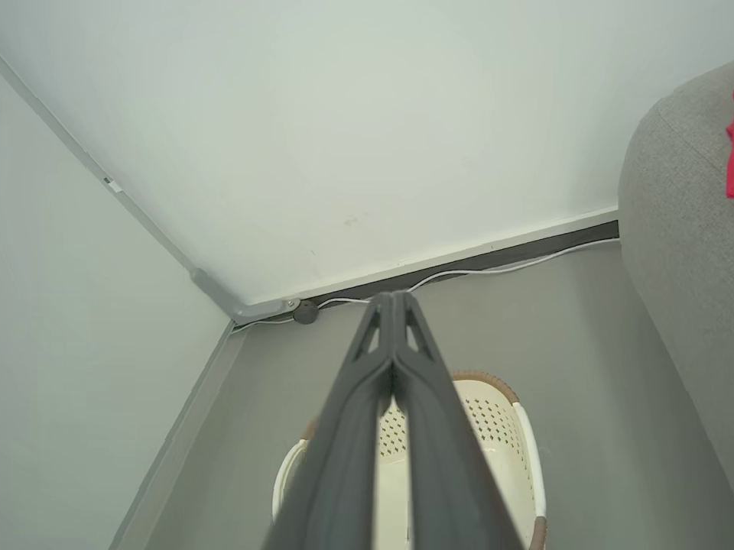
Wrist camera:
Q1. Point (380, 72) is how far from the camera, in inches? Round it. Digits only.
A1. 22

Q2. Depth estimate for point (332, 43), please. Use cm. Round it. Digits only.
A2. 54

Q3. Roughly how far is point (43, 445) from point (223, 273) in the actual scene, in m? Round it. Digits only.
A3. 0.44

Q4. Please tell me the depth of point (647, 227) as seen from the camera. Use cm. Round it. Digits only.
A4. 38

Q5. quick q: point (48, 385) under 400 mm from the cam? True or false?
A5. False.

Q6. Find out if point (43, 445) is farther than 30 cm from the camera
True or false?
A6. True.

